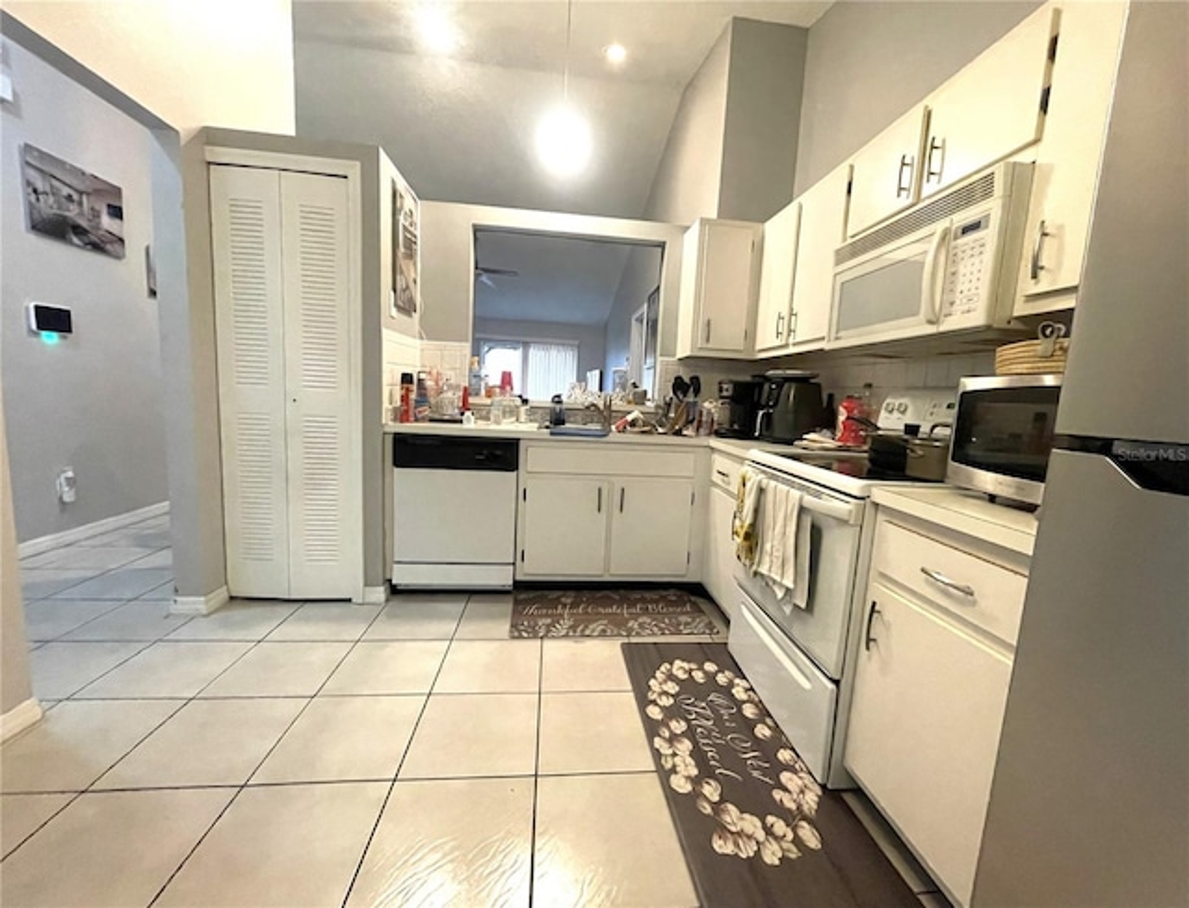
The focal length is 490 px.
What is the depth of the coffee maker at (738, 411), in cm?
286.5
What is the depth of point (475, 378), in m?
3.121
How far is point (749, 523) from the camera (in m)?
1.809
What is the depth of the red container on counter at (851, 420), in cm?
220.9
